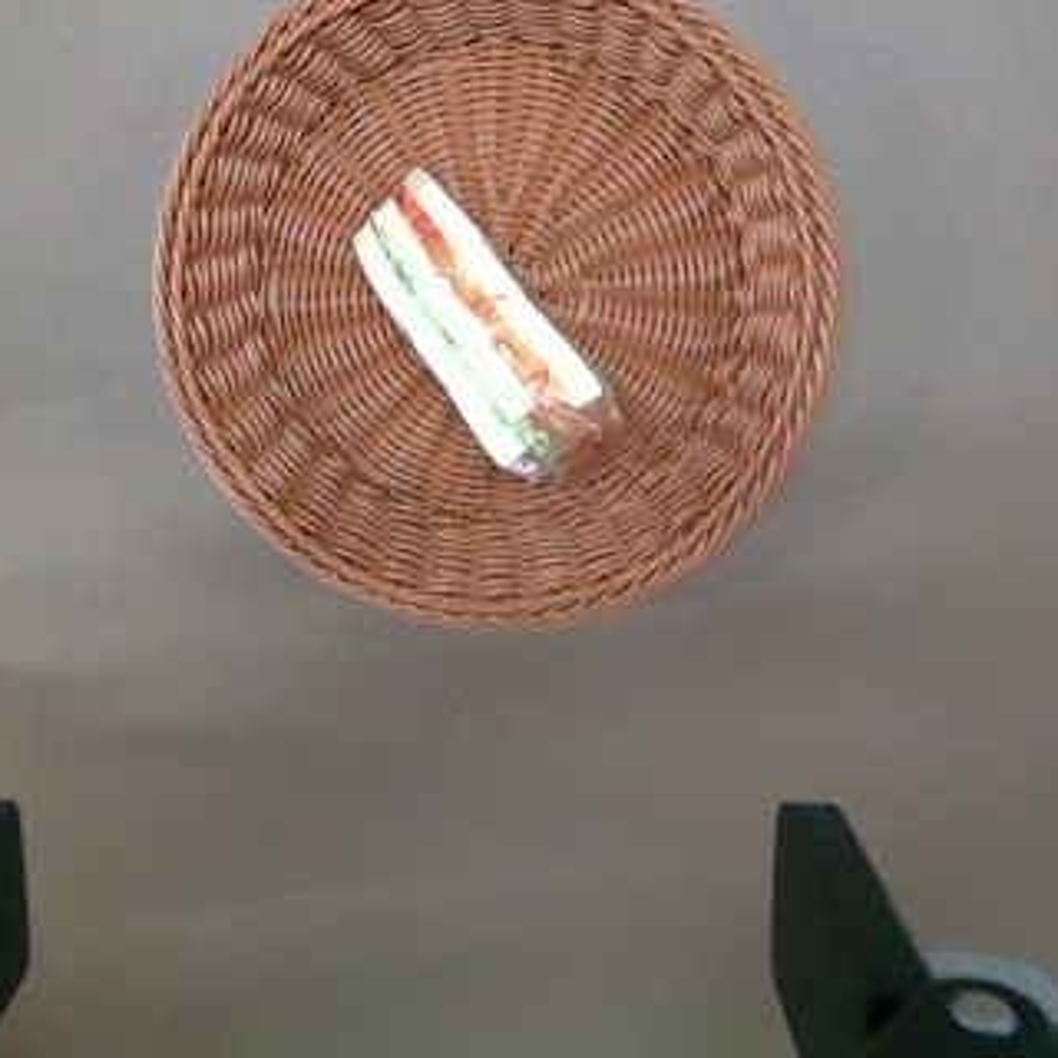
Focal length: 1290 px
Suppose the round reddish-brown wicker basket at pixel [269, 401] gets the label 'smaller item' and the sandwich gets 'larger item'. Is that labeling mistaken?
Answer: yes
Suppose the round reddish-brown wicker basket at pixel [269, 401] gets the label 'smaller item' and the sandwich gets 'larger item'. Is that labeling mistaken?
Answer: yes
Imagine arms parked at each side of the frame. Which arm, left or right, would need to stretch more to reach the round reddish-brown wicker basket at pixel [269, 401]?
Answer: right
